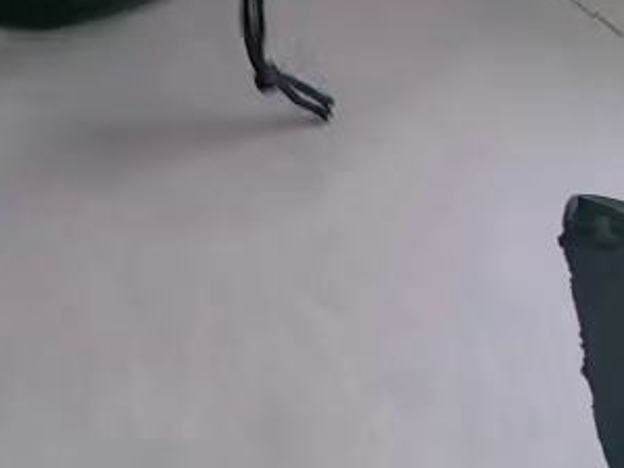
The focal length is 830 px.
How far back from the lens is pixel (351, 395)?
I'd estimate 18 centimetres.
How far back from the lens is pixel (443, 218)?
I'd estimate 21 centimetres.
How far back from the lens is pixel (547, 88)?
I'd estimate 24 centimetres.
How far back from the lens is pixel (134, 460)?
I'd estimate 16 centimetres.
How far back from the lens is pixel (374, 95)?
I'd estimate 22 centimetres.
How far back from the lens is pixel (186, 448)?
I'd estimate 16 centimetres.
